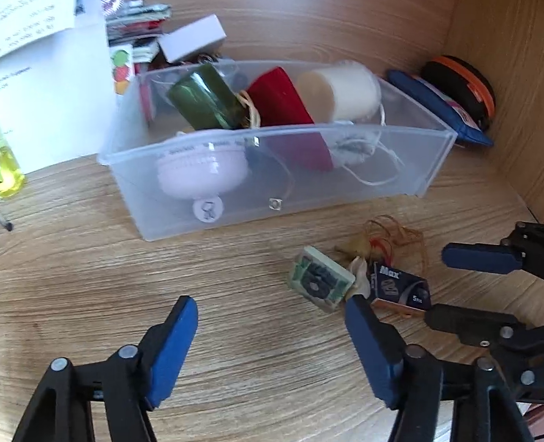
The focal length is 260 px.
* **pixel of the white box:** (192,37)
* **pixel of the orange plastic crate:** not in view
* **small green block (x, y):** (321,283)
